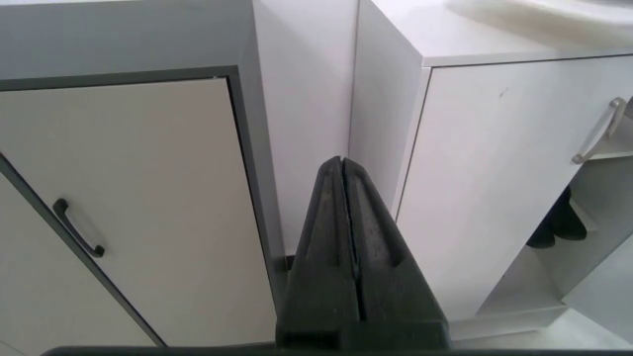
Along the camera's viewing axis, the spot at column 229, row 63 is 267 millimeters out.
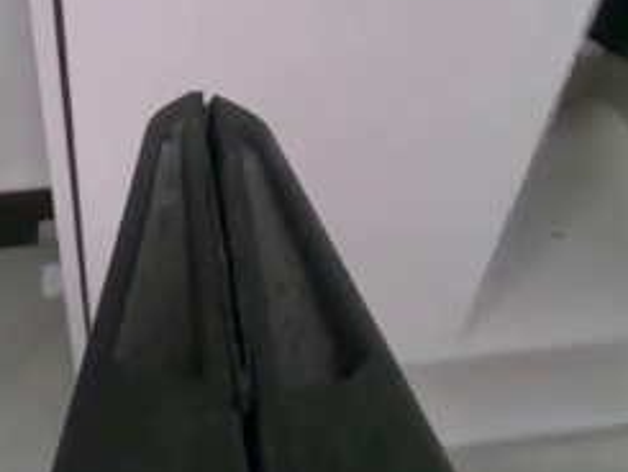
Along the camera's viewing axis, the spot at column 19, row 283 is 714 millimeters out.
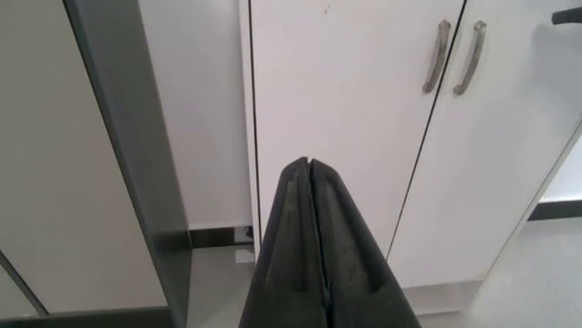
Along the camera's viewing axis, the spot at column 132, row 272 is 657 millimeters out.
